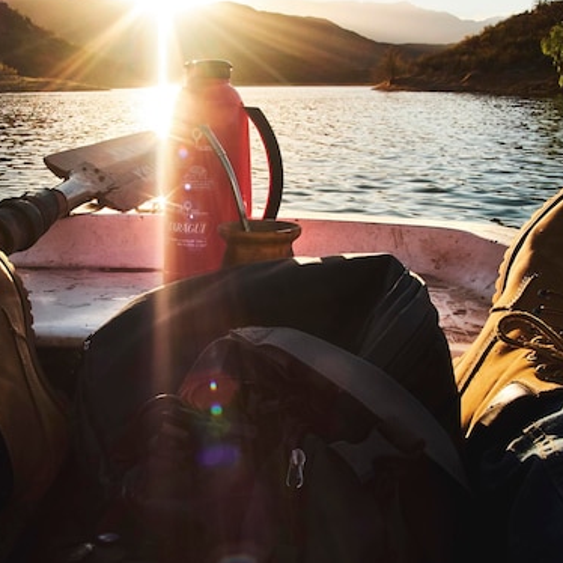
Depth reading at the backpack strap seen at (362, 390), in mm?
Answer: 580
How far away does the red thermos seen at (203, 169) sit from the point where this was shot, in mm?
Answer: 1129
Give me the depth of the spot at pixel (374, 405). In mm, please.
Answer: 571
